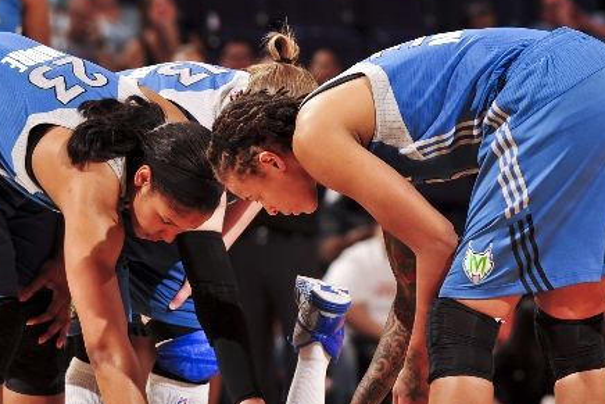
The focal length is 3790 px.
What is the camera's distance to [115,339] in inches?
285

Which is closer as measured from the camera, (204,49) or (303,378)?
(303,378)

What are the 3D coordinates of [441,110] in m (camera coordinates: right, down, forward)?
(0.26, -0.17, 7.17)

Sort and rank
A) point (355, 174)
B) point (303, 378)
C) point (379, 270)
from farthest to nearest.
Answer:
point (379, 270)
point (303, 378)
point (355, 174)

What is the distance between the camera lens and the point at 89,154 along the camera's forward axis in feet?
24.1

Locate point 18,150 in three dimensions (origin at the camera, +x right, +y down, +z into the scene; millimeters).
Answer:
(-574, -104, 7659)

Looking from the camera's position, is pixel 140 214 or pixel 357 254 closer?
pixel 140 214

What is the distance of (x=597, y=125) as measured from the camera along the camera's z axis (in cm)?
703

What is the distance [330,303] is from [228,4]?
564 inches

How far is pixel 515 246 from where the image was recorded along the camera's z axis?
6971 millimetres

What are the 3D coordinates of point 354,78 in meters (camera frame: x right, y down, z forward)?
(0.10, -0.23, 7.17)

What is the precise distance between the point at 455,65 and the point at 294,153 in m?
0.38

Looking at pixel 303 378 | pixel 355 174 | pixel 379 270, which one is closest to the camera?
pixel 355 174

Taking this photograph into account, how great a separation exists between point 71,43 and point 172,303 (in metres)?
10.9

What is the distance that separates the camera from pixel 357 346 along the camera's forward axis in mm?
17732

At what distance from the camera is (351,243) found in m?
18.2

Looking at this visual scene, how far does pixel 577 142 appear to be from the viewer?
6.99 meters

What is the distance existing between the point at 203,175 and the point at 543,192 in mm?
711

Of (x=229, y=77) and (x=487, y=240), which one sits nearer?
(x=487, y=240)

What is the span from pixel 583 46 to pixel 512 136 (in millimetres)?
336

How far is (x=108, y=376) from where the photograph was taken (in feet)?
23.7

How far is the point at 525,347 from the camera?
17.9 meters

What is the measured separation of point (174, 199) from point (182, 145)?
12 centimetres
